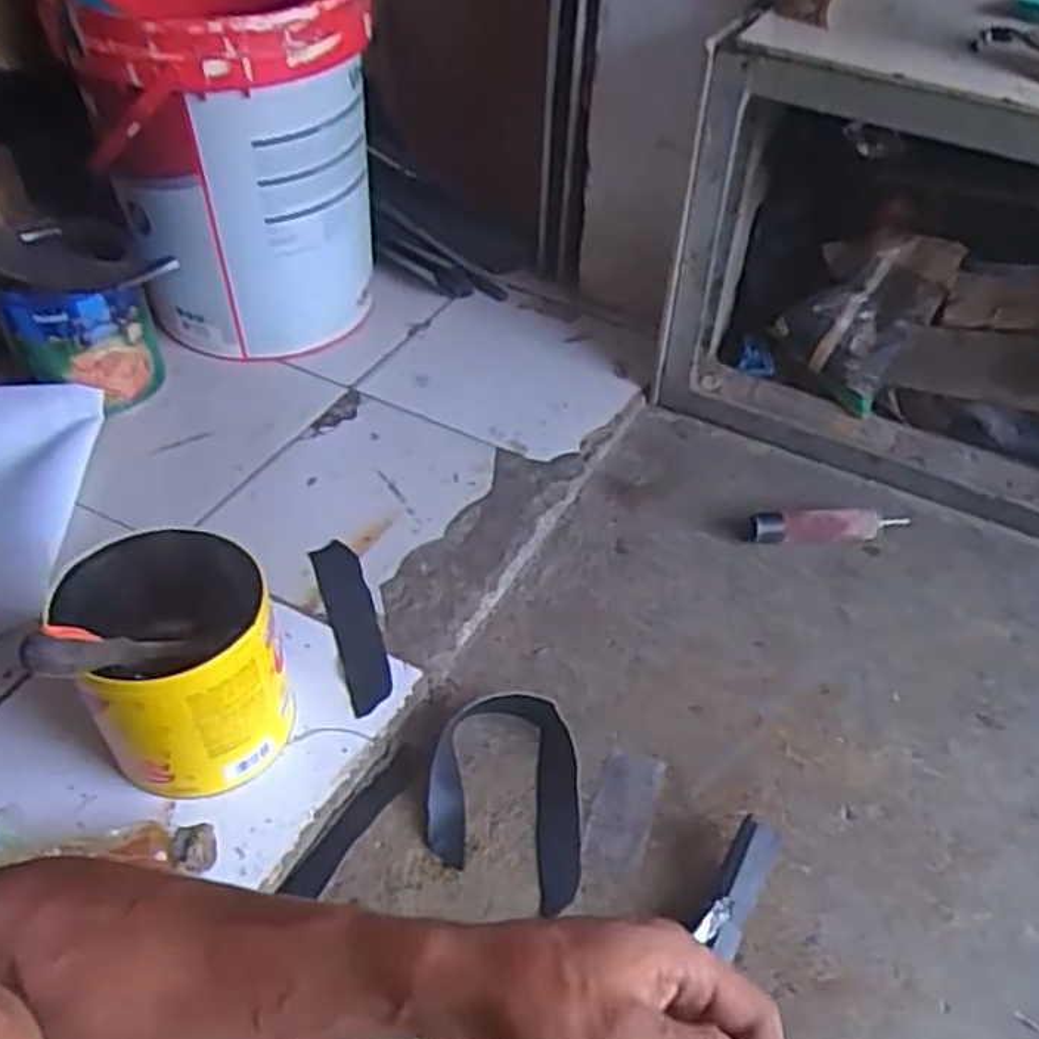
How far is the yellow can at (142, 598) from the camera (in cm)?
73.2
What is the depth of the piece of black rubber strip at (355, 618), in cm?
87.0
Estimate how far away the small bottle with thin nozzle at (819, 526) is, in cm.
97.9
